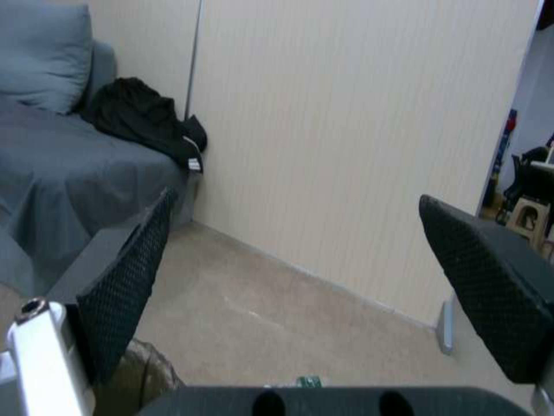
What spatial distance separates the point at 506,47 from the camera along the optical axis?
1023 mm

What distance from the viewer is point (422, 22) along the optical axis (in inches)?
42.60

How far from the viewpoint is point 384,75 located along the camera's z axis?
114.3 centimetres

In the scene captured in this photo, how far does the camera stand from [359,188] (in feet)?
4.04

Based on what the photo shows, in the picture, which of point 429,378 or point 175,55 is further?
point 175,55

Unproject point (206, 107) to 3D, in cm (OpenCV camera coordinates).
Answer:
(-34.4, -37.1, 135.8)

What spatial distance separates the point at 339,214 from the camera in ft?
4.17

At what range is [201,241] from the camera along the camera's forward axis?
1.32m

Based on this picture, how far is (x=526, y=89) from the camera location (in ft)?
20.42

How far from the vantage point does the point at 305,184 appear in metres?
1.29

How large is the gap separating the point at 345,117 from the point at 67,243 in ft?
3.36

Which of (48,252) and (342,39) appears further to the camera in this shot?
(342,39)

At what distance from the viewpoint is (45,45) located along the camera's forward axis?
47.18 inches

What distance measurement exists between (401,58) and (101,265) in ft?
4.13

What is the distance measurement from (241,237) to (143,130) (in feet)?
1.86

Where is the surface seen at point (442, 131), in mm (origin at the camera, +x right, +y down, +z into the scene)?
(650, -236, 1113)

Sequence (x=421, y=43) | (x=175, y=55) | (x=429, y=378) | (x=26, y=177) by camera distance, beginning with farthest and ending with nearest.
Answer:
(x=175, y=55), (x=421, y=43), (x=429, y=378), (x=26, y=177)

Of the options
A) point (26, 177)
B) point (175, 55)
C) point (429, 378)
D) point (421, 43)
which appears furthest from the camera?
point (175, 55)

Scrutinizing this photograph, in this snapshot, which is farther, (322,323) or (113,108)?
(113,108)

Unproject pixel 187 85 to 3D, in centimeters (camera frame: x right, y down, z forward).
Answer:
(-43.4, -45.3, 135.8)

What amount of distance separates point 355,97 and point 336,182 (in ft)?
0.91

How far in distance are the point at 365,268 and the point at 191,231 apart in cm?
82.7

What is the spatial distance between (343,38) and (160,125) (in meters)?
0.83
